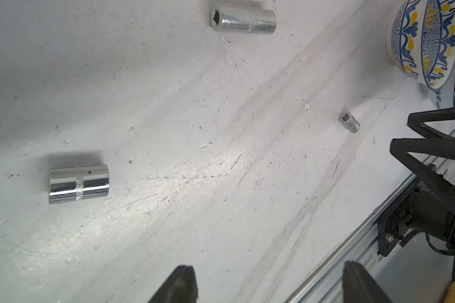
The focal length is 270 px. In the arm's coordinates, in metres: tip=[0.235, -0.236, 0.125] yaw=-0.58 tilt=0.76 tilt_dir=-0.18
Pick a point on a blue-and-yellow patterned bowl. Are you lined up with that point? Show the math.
Blue-and-yellow patterned bowl: pixel (424, 29)
Spot straight below the gripper: (150, 178)
Error right in the image ≈ 0.267 m
Error up in the image ≈ 0.103 m
Image right, in the arm's axes = (cos(yaw), sin(yaw)) = (cos(-0.58), sin(-0.58)) = (0.836, -0.548)
Image up, in the arm's axes = (-sin(yaw), cos(yaw)) = (0.548, 0.836)
Move = error right · image right + error up · image up = 0.267 · (0.836, -0.548) + 0.103 · (0.548, 0.836) = (0.280, -0.060) m
New position = tip + move = (0.235, -0.236) + (0.280, -0.060) = (0.515, -0.296) m
Length of the move = √(0.280² + (-0.060)²) = 0.286 m
Lined up (within 0.02 m)? 0.286 ≥ 0.02, so no
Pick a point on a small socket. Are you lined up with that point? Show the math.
Small socket: pixel (348, 122)
Spot straight below the gripper: (150, 178)
Error right in the image ≈ 0.218 m
Error up in the image ≈ 0.009 m
Image right, in the arm's axes = (cos(yaw), sin(yaw)) = (cos(-0.58), sin(-0.58)) = (0.836, -0.548)
Image up, in the arm's axes = (-sin(yaw), cos(yaw)) = (0.548, 0.836)
Move = error right · image right + error up · image up = 0.218 · (0.836, -0.548) + 0.009 · (0.548, 0.836) = (0.187, -0.112) m
New position = tip + move = (0.235, -0.236) + (0.187, -0.112) = (0.422, -0.348) m
Length of the move = √(0.187² + (-0.112)²) = 0.218 m
Lined up (within 0.02 m)? 0.218 ≥ 0.02, so no
